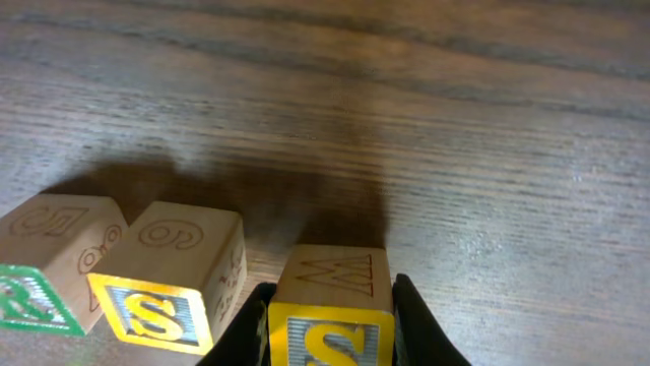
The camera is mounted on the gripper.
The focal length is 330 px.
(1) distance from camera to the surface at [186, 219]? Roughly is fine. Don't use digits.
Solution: Ten centimetres
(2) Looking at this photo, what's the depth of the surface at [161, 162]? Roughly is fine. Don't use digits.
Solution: Ten centimetres
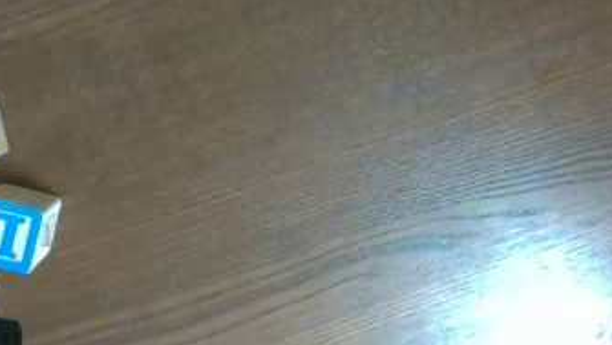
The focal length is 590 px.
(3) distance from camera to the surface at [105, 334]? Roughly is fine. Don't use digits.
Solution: Thirty-one centimetres
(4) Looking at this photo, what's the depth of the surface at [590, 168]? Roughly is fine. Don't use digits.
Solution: Thirty-three centimetres
